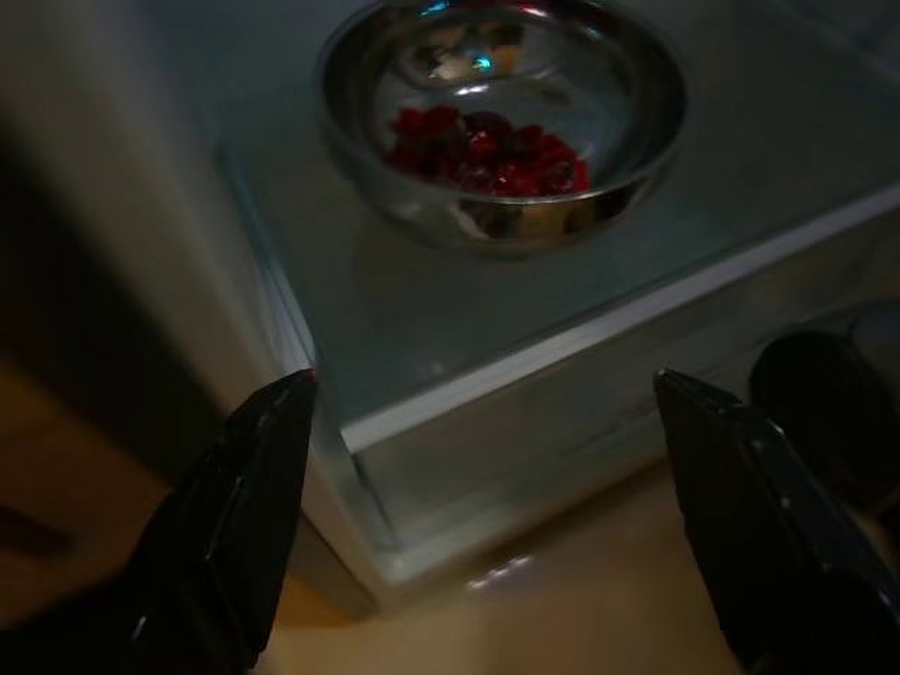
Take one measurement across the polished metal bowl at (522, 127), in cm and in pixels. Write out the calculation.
Physical size ≈ 16.1 cm
Endpoints: (322, 127), (684, 127)
Size in pixels = 684 - 322 = 362 px
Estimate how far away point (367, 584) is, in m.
0.384
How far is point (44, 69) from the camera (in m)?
0.075
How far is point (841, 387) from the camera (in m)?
0.262
